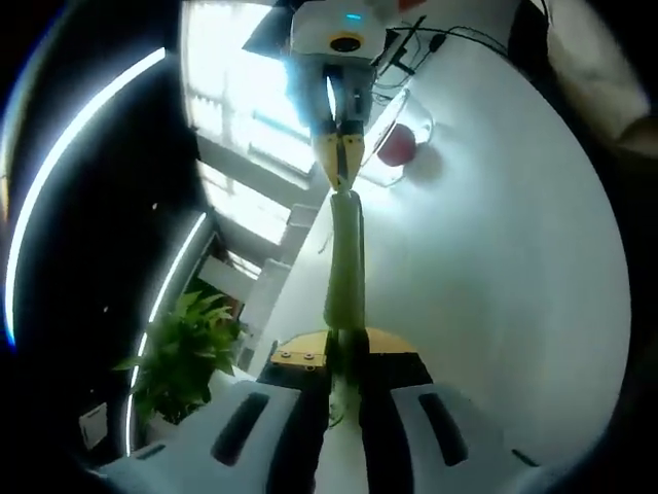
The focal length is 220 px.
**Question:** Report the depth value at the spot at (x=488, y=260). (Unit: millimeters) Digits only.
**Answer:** 107

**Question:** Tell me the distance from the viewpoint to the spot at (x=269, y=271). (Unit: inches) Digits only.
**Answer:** 51.2

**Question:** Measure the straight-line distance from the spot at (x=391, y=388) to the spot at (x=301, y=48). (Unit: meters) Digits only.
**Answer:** 0.214

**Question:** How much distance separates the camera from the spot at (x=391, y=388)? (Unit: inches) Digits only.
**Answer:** 2.4

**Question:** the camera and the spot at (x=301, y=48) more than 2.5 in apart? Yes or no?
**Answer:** yes

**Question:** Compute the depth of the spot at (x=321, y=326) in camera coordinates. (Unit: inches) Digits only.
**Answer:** 12.3

